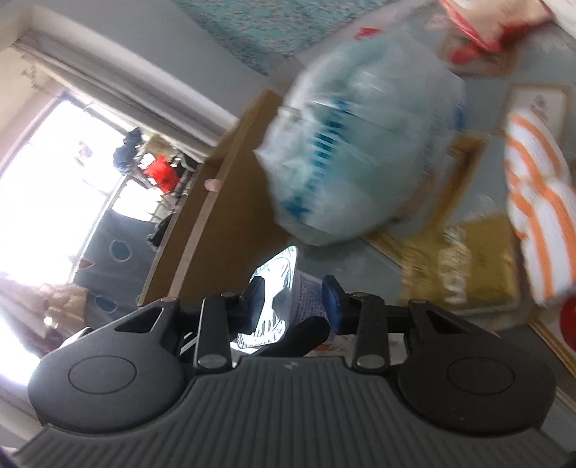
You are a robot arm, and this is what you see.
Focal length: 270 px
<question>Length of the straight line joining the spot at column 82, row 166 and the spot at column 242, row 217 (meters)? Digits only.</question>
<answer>2.91</answer>
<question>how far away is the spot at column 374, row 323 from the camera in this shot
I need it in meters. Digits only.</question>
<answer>0.08</answer>
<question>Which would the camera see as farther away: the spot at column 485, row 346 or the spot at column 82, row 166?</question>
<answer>spot at column 82, row 166</answer>
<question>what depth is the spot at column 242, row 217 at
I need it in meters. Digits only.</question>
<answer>0.30</answer>
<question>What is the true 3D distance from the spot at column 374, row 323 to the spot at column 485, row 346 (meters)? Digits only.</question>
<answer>0.04</answer>
